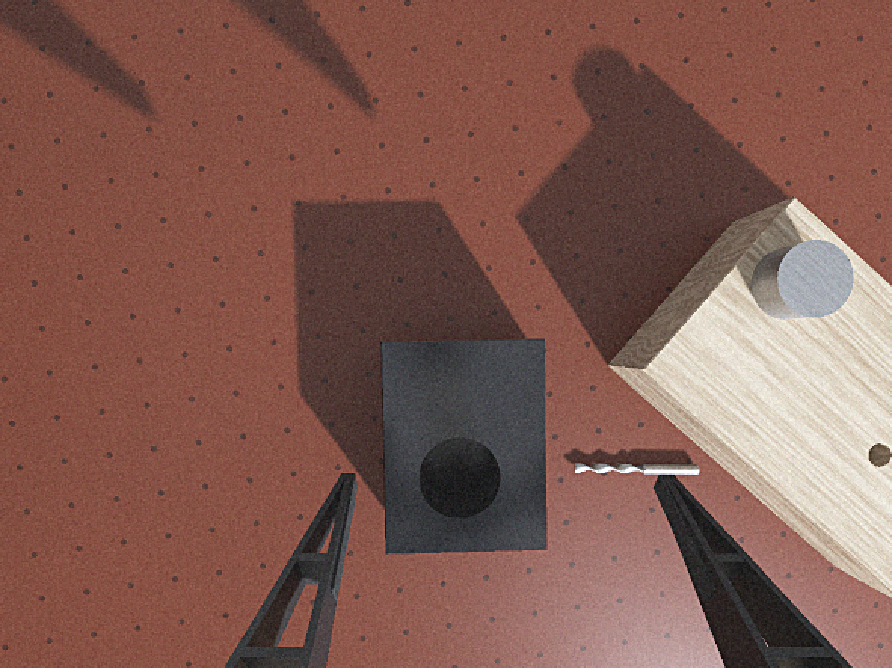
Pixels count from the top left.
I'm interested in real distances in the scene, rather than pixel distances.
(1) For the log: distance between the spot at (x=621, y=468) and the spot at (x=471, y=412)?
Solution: 3.0 in
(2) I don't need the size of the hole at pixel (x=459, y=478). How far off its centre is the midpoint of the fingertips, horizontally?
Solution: 0.6 in
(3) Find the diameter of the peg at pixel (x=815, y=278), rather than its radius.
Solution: 1.0 in
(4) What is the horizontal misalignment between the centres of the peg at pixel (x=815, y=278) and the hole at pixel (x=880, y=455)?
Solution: 2.8 in
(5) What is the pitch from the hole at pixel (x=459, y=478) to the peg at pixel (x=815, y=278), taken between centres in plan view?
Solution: 5.3 in
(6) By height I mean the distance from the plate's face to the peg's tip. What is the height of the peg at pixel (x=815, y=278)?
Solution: 0.5 in
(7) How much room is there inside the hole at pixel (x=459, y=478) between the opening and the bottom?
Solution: 0.9 in
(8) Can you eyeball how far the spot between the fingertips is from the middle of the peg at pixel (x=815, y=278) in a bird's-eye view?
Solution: 4.7 in
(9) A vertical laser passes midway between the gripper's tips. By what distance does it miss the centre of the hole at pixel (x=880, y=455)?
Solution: 5.6 in
